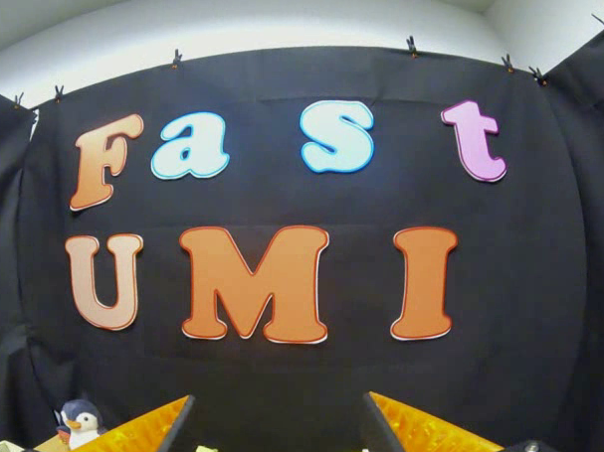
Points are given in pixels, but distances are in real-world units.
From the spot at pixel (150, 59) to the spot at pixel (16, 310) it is 123.2 centimetres.
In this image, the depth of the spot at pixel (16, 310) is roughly 78.1 centimetres.
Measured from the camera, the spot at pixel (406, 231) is 77.2 centimetres away.
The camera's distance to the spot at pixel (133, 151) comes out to 91.0 centimetres.
